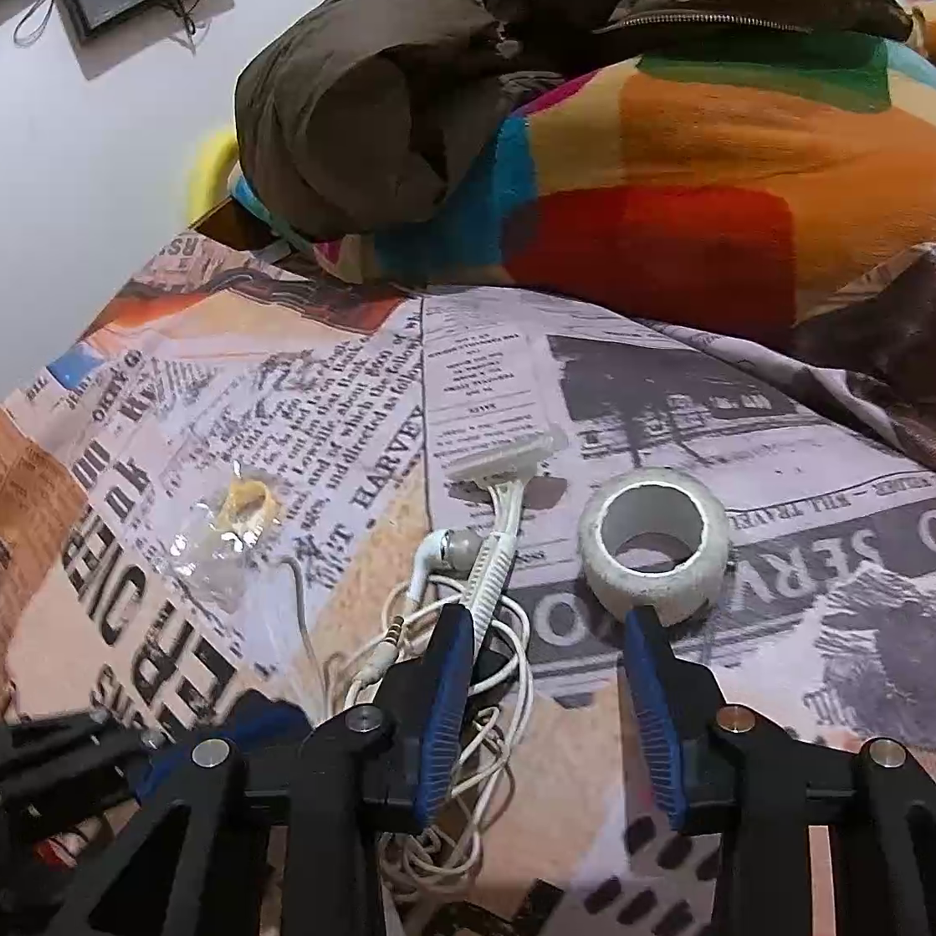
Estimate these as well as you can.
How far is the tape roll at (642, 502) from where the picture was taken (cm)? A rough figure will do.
The camera is 13 cm from the tape roll at (642, 502).
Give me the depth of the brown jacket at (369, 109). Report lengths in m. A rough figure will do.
That's 0.18 m.
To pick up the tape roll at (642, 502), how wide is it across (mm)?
Maybe 37 mm.
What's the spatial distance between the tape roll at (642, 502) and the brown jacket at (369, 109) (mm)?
roughly 214 mm
